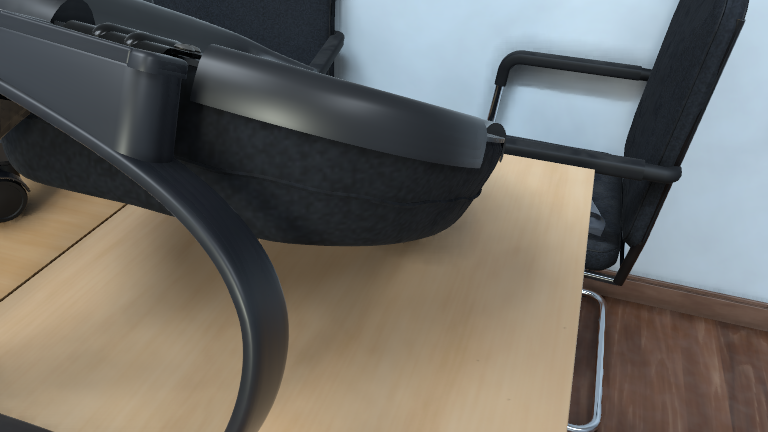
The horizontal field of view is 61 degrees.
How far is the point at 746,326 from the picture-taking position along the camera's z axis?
1.729 metres

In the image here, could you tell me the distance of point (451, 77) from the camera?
1654 mm

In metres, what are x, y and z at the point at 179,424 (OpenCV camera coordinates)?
(-0.151, 0.154, 0.477)

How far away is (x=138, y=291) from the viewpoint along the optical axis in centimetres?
60.3

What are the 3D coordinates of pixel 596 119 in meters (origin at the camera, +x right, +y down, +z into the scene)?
(0.522, -0.237, 1.591)

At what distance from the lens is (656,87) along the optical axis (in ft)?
3.860

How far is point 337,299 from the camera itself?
604 mm

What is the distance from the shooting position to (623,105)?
1.554 m

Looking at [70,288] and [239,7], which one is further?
[239,7]

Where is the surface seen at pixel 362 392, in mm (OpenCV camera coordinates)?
(-17, 139, 510)

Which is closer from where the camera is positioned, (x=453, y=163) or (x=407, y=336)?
(x=453, y=163)

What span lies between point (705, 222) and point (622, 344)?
1.223ft

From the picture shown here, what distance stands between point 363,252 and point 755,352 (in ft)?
4.632

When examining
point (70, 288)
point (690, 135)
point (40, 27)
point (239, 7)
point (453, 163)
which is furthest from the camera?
point (239, 7)

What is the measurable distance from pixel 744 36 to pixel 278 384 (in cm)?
141.1

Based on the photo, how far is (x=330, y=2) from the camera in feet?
5.164

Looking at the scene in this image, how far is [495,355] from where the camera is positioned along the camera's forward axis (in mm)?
550

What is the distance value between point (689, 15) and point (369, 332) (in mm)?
897

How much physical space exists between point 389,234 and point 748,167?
4.555 feet

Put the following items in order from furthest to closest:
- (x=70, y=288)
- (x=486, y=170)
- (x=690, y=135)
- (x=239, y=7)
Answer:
1. (x=239, y=7)
2. (x=690, y=135)
3. (x=70, y=288)
4. (x=486, y=170)

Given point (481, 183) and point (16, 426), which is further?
point (481, 183)

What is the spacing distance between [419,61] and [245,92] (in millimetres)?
1327

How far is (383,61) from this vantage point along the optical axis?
1690 millimetres
